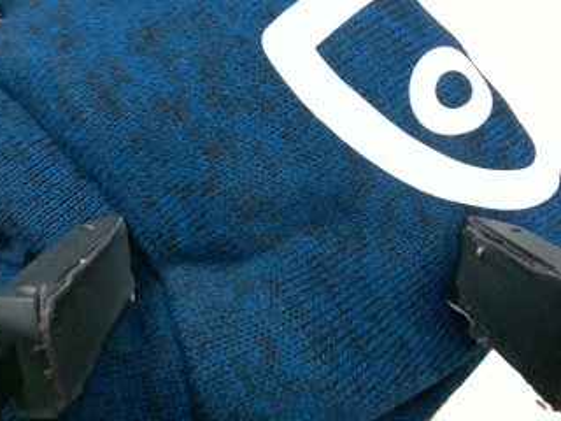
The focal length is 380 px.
Q: Which is the far one, the knit seen at (223, 193) or the point at (174, 21)?
A: the knit seen at (223, 193) B: the point at (174, 21)
A: B: the point at (174, 21)
Q: Is the point at (432, 18) farther from the camera than the point at (365, 220), or is it the other way around?
A: the point at (432, 18) B: the point at (365, 220)
A: A: the point at (432, 18)
Q: How far from the camera would you say the point at (449, 341) is?
A: 3.8 inches B: 7.2 inches
A: A: 3.8 inches
Q: What's the depth of the point at (355, 186) in this frame?
A: 2.2 inches B: 4.0 inches
A: B: 4.0 inches
Q: Looking at this photo, what's the depth of the point at (468, 135)?
A: 2.0 inches B: 9.3 inches C: 4.4 inches D: 1.0 inches
A: C: 4.4 inches
Q: What's the z-distance of the point at (9, 349) from the camera?
A: 2.3 inches B: 0.8 inches C: 1.6 inches D: 1.2 inches
A: A: 2.3 inches
Q: From the point at (365, 220), how far is the point at (9, 349)?
A: 6.1 inches B: 3.2 inches
A: B: 3.2 inches
